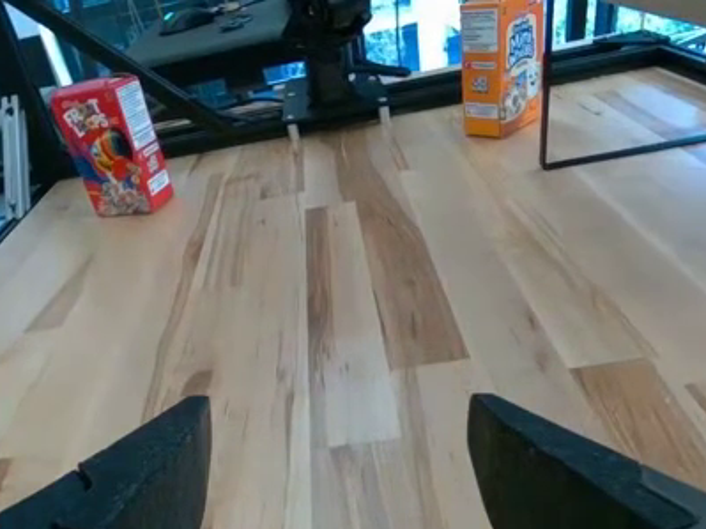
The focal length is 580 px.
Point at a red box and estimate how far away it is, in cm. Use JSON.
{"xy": [101, 115], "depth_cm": 52.6}
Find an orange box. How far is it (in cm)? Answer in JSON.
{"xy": [515, 78], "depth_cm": 53.5}
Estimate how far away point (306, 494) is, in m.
0.258
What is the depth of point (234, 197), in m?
0.569
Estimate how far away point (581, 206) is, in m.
0.422
